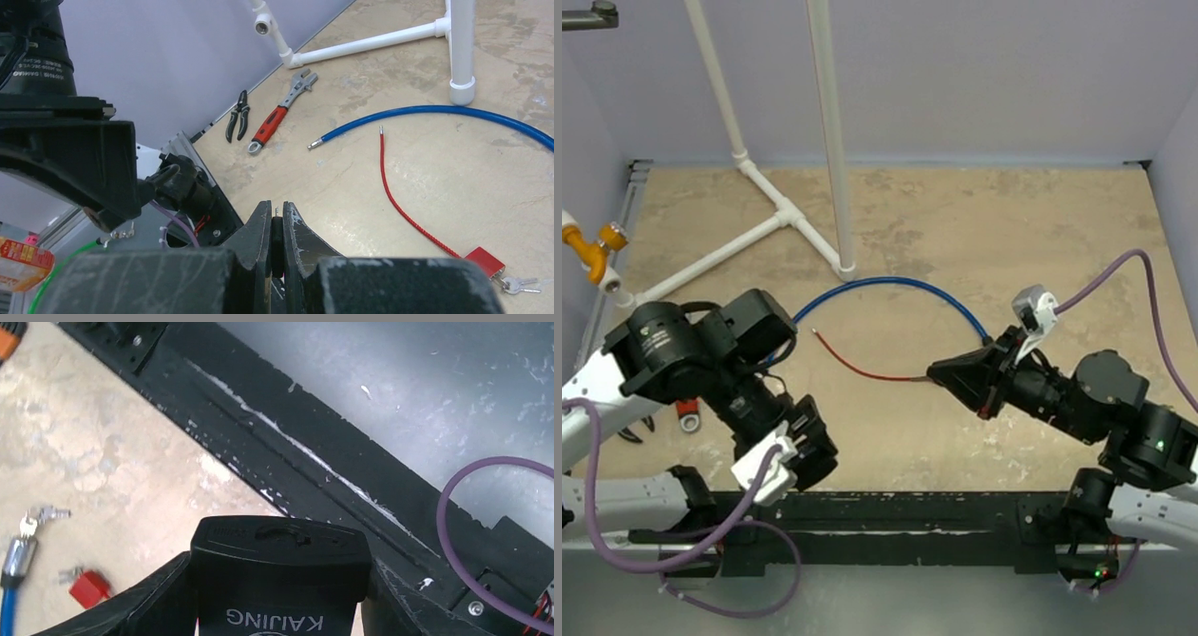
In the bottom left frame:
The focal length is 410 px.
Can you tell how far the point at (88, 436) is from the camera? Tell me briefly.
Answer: From where the picture was taken, the point at (88, 436) is about 49.3 centimeters away.
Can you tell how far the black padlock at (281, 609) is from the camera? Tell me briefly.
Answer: From where the picture was taken, the black padlock at (281, 609) is about 12.4 centimeters away.
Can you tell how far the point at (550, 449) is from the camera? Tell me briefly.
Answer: From where the picture was taken, the point at (550, 449) is about 34.7 centimeters away.
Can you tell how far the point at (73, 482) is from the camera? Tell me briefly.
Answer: From where the picture was taken, the point at (73, 482) is about 49.3 centimeters away.
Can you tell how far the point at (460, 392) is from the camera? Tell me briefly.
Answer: From where the picture was taken, the point at (460, 392) is about 37.3 centimeters away.
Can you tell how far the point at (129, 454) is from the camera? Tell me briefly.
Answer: From where the picture was taken, the point at (129, 454) is about 47.6 centimeters away.
